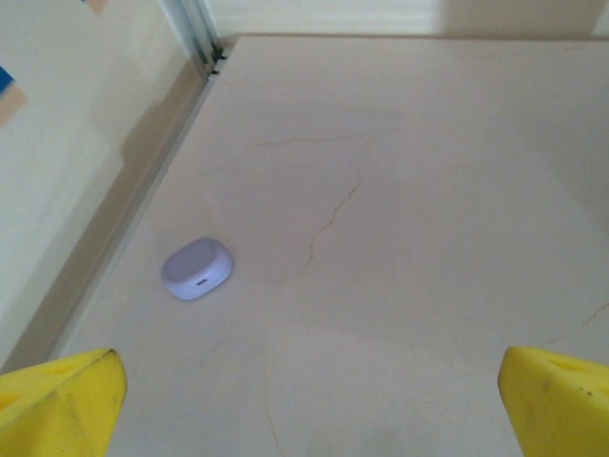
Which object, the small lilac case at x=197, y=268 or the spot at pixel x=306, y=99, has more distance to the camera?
spot at pixel x=306, y=99
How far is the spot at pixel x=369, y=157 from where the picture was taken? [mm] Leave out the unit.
365
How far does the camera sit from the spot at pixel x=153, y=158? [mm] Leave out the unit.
433
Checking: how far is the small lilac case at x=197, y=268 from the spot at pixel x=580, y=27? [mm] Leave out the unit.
457
